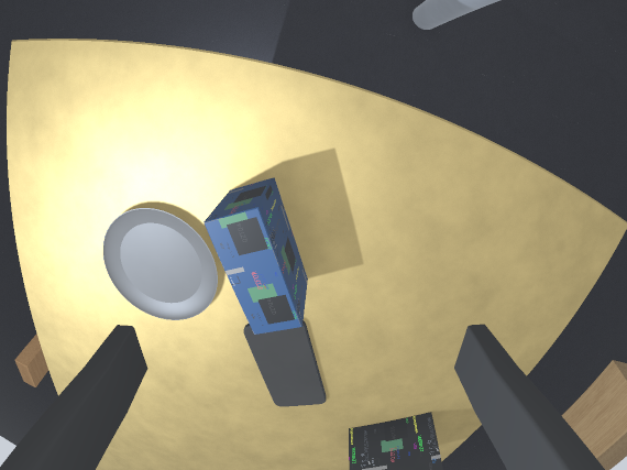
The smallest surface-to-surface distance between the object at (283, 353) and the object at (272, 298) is 0.047 m.
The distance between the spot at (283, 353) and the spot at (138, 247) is 0.217 m.
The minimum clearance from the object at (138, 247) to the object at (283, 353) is 0.052 m.
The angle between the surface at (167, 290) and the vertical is 90°.
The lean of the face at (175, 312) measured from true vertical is 69°.
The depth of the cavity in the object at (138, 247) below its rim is 0.008 m.
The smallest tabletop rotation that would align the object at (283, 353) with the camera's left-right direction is 78°.
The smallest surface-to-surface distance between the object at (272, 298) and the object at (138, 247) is 0.041 m.
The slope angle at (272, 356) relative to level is 0°.
